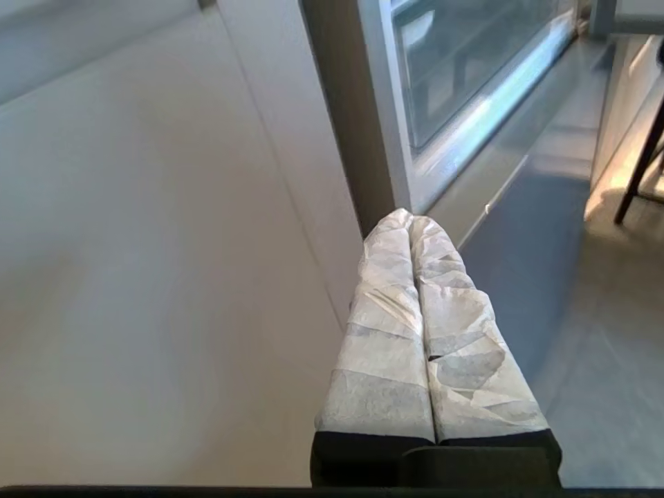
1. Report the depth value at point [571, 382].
1088 mm from the camera.
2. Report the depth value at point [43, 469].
274 mm from the camera.
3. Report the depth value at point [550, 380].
1100 mm from the camera.
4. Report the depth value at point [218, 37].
257 mm from the camera.
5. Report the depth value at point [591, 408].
1037 mm from the camera.
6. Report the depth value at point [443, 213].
491 mm from the camera.
